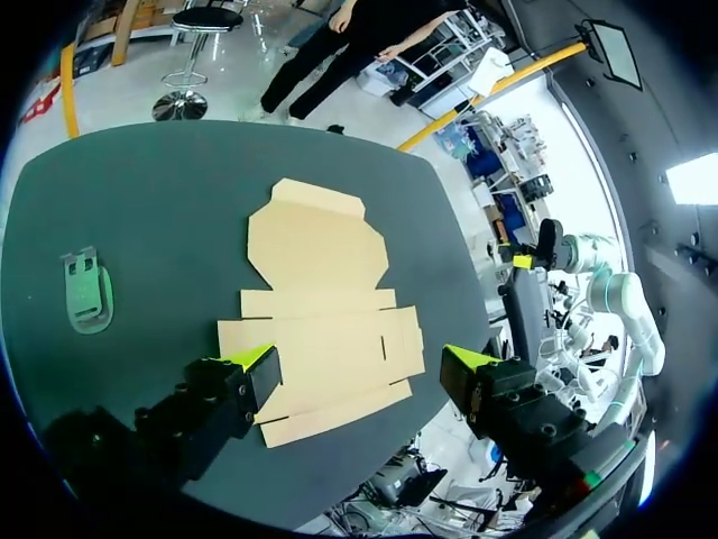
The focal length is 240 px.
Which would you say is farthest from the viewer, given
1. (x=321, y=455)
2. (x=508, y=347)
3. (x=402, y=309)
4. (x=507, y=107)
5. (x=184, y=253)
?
(x=507, y=107)

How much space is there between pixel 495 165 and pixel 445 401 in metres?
4.302

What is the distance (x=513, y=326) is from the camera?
1.176 meters

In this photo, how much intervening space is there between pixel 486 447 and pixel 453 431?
0.590 m

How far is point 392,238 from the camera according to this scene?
501 mm

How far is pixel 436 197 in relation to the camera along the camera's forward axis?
723 millimetres

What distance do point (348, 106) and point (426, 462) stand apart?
10.763 feet

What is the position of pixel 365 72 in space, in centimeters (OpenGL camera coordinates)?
(5.1, 228.6, -216.0)

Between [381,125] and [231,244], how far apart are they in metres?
2.500

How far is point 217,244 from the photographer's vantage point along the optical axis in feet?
0.884

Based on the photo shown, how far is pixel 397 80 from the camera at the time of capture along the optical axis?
242.8 centimetres

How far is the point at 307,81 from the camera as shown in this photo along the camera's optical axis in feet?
5.715

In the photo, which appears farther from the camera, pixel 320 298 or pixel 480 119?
pixel 480 119

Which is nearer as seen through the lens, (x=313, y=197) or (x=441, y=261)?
(x=313, y=197)

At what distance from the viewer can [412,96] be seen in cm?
267.8

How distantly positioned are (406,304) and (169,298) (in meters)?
0.413

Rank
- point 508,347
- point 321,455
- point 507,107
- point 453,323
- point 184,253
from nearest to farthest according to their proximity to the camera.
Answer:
point 184,253 < point 321,455 < point 453,323 < point 508,347 < point 507,107

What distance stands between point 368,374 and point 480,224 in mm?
3509

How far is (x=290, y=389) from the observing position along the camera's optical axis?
10.79 inches

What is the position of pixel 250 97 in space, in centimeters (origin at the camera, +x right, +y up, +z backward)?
(-80.8, 122.0, -128.4)

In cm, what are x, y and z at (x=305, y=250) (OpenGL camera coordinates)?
(-8.4, 1.9, -35.5)

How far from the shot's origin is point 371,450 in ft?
1.033

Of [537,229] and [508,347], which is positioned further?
[537,229]
